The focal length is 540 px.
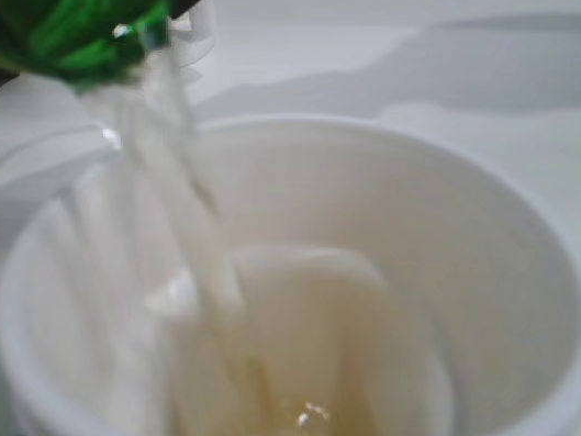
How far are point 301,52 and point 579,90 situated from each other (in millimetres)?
157

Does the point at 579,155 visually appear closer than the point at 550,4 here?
Yes

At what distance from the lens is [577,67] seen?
30.2cm

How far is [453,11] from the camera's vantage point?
14.36 inches

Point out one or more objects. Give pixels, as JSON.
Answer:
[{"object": "thin clear stream", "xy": [191, 235]}]

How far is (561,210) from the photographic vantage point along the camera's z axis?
0.224 m

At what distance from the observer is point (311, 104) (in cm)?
29.8

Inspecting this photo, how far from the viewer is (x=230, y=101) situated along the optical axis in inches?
12.09

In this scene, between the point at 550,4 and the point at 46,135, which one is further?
the point at 550,4

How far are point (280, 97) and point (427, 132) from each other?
0.280ft

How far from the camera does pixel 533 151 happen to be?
0.253 meters

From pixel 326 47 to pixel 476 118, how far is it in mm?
114

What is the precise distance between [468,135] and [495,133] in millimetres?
13

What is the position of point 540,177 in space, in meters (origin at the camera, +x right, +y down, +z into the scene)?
(0.108, -0.018, 0.239)

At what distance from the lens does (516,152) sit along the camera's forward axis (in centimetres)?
25.4

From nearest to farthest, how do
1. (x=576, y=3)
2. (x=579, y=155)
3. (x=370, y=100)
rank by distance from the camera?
(x=579, y=155) < (x=370, y=100) < (x=576, y=3)

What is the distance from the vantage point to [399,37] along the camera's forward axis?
34.5 centimetres

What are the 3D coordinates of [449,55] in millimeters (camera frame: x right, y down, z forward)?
(93, -96, 323)
